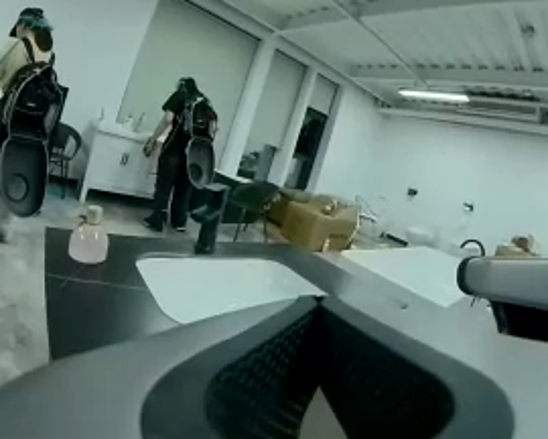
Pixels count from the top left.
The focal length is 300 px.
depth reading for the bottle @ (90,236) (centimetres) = 57
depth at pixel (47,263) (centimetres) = 51
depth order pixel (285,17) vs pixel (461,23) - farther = pixel (285,17)
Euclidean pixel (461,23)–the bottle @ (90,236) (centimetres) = 344
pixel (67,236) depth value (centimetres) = 63
